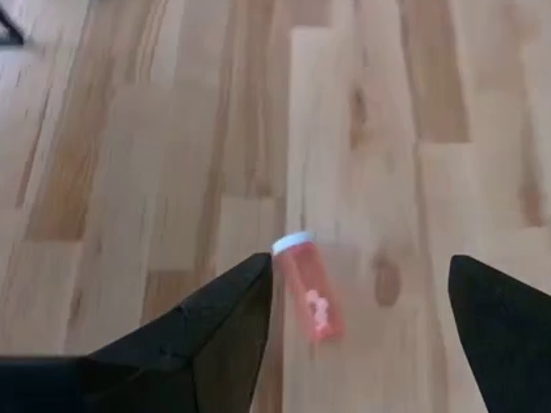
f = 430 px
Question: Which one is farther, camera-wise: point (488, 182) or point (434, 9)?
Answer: Point (434, 9).

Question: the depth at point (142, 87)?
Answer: 32.8 centimeters.

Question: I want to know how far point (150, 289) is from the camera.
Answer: 27.8 centimeters.

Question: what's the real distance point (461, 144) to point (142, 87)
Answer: 23.8 centimeters.

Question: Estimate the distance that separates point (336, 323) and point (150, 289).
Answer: 11.8 centimeters.

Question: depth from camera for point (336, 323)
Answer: 25.9 centimeters.

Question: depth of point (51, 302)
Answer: 28.1 centimeters.

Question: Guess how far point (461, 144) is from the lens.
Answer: 29.0 centimeters.

